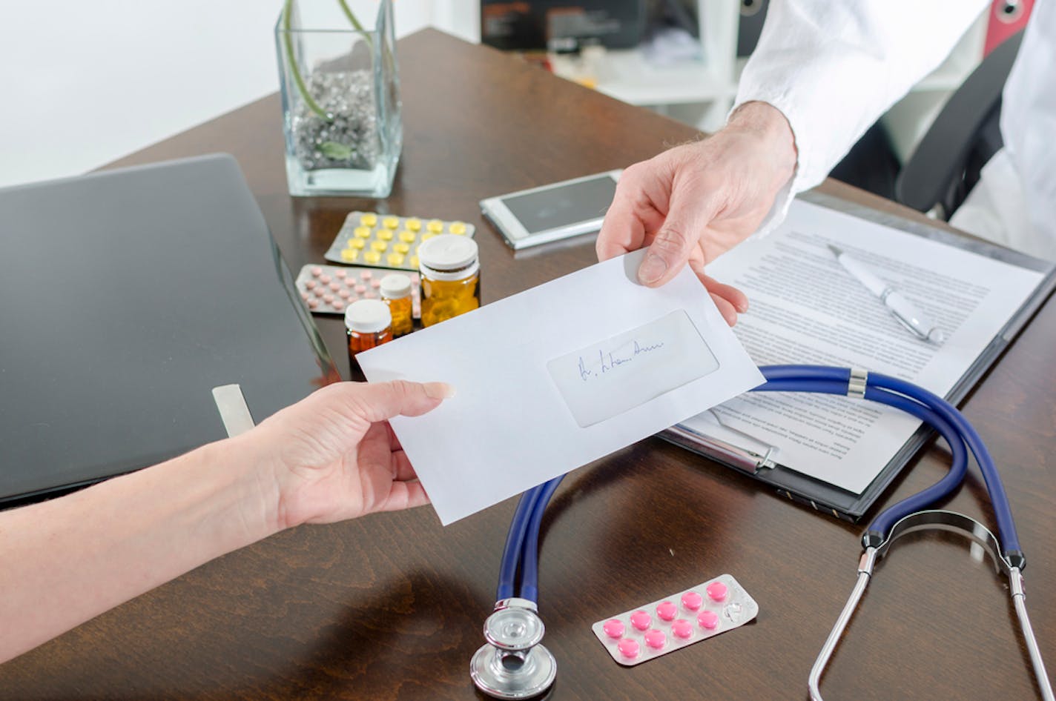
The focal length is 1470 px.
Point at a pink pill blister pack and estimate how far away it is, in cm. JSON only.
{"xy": [677, 621], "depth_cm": 86.5}
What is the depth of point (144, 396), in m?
0.943
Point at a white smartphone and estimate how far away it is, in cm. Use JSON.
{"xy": [552, 210], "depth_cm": 121.3}
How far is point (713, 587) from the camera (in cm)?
88.1
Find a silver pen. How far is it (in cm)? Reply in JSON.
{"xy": [891, 298], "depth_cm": 109.8}
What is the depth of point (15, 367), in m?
0.958
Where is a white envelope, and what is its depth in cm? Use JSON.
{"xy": [560, 378], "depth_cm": 91.5}
